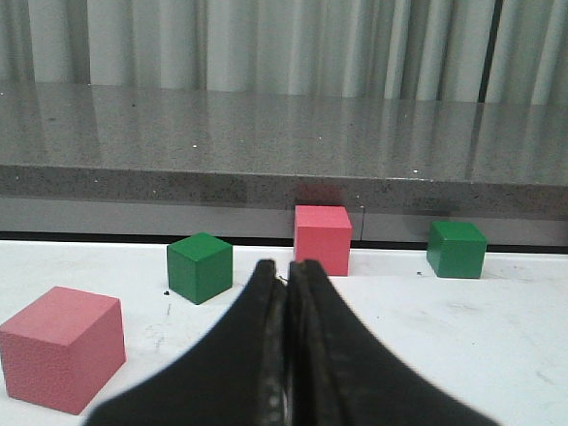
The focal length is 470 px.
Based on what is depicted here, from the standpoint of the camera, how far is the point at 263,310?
3.69 inches

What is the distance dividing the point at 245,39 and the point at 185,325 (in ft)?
2.758

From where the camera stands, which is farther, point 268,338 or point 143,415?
point 268,338

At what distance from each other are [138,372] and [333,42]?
0.930 meters

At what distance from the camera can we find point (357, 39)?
3.538 ft

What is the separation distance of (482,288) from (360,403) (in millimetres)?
512

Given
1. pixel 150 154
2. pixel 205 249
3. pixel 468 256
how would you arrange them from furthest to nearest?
pixel 150 154
pixel 468 256
pixel 205 249

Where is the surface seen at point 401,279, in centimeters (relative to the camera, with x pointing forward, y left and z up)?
(53.6, -13.2, -7.4)

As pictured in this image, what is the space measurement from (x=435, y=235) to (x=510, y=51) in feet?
2.595

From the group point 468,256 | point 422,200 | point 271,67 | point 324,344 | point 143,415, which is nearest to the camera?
point 143,415

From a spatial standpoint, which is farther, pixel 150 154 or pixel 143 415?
pixel 150 154

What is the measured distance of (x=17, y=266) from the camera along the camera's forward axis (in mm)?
533

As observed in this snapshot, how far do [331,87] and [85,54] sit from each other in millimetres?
599

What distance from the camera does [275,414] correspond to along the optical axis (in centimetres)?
6.1

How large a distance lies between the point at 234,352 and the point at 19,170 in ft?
1.883

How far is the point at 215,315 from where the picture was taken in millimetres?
463

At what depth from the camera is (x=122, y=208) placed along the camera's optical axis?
0.586m

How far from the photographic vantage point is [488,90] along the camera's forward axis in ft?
3.789

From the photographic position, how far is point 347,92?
113.4 centimetres

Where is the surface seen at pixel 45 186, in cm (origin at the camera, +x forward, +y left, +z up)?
(57.1, 28.2, 3.2)

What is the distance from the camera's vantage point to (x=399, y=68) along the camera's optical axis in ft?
3.685

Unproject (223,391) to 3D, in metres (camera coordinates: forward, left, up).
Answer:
(0.064, 0.008, -0.023)

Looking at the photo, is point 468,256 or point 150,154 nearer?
point 468,256
